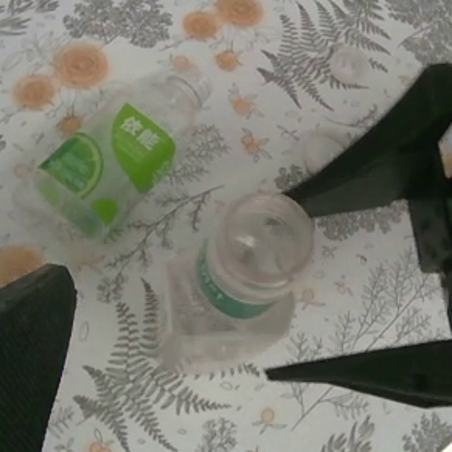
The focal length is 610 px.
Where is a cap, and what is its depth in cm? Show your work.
Position in the image: (351, 64)
Opposite edges: (332, 57), (365, 74)
Span in pixels = √((365 - 332)² + (74 - 57)²) = 37 px
Actual span ≈ 3.3 cm
Distance from the camera = focal length · actual span / span in pixels = 610 · 3.3 / 37 = 54.4 cm
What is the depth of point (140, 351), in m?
0.396
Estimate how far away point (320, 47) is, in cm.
53.0
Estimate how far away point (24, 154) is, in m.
0.429
